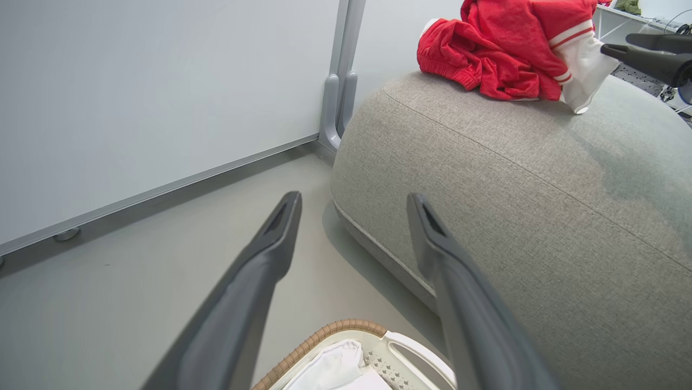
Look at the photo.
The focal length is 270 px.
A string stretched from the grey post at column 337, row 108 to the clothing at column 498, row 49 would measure 0.449 meters.
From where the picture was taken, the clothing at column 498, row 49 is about 0.324 meters away.
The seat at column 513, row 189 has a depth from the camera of 0.279 meters.
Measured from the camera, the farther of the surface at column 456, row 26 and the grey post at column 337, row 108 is the grey post at column 337, row 108.
